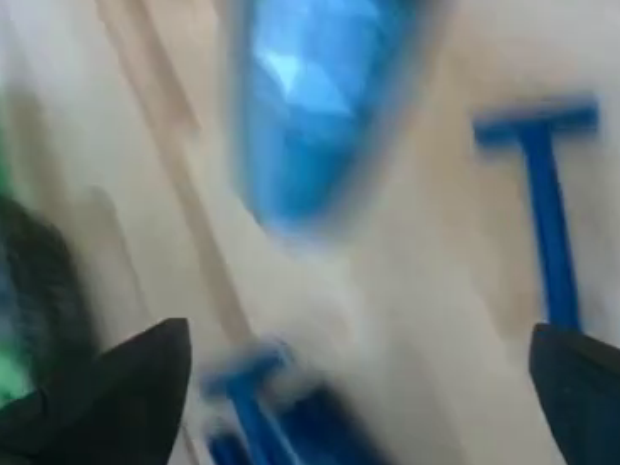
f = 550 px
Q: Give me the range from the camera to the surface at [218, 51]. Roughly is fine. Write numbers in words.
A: twenty-six centimetres
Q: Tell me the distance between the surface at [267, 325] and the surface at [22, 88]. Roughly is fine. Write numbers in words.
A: twenty-one centimetres
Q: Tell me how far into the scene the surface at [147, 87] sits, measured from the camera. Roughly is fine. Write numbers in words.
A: twenty-seven centimetres
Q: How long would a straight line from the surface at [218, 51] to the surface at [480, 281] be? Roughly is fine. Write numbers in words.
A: sixteen centimetres
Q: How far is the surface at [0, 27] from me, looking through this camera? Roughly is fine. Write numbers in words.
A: thirty-three centimetres
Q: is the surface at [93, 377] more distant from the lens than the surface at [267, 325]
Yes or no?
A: no
